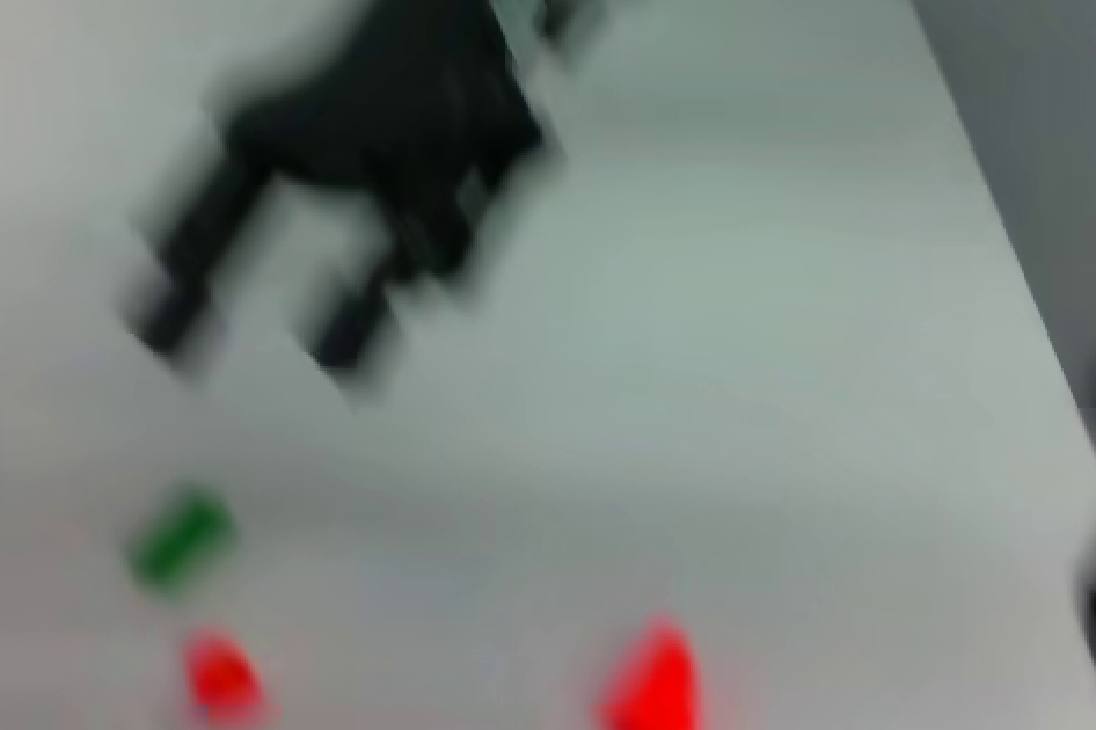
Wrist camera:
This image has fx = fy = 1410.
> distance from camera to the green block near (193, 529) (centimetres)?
Roughly 47.0 cm from the viewpoint.
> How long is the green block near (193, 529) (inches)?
I'd put the green block near (193, 529) at 1.5 in.
